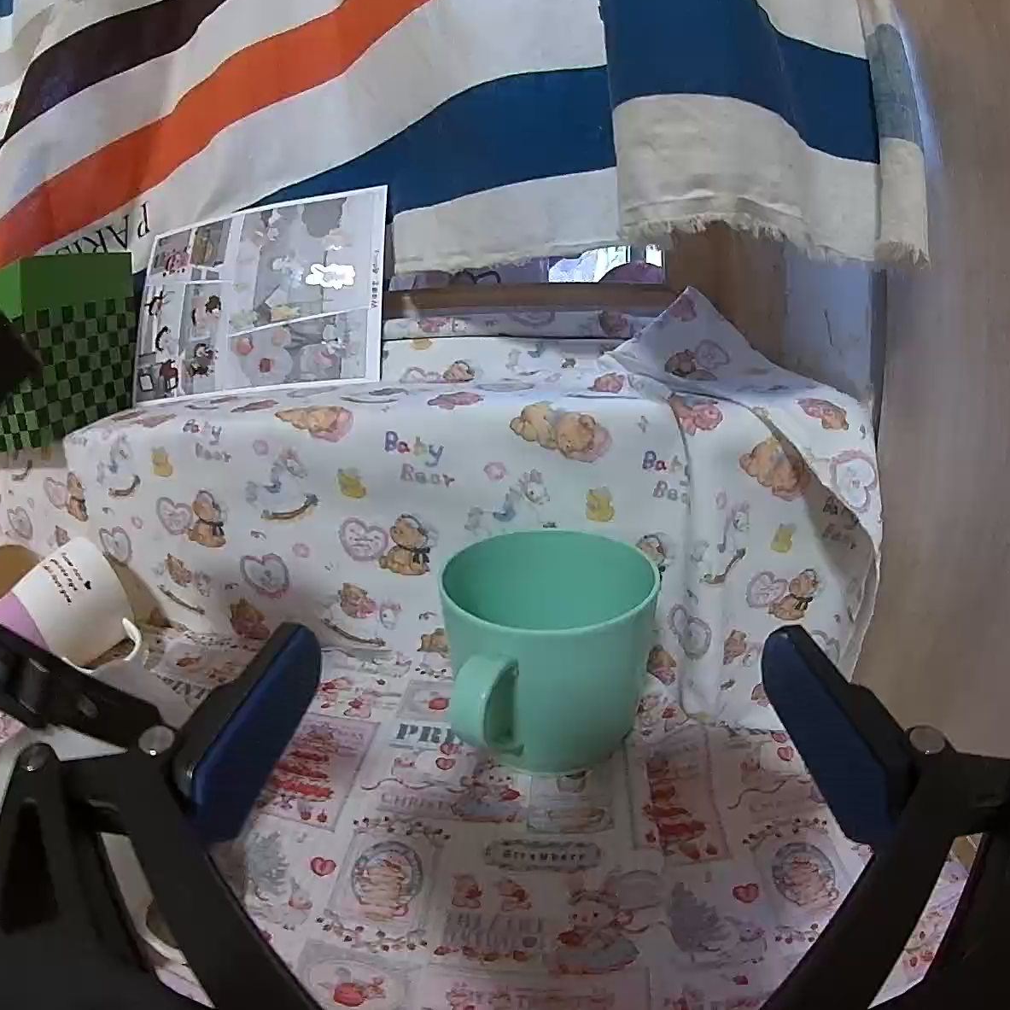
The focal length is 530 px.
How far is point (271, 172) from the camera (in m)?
0.332
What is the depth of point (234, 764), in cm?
6.4
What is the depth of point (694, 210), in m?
0.161
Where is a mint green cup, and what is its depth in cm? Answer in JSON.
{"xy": [544, 699], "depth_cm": 18.1}
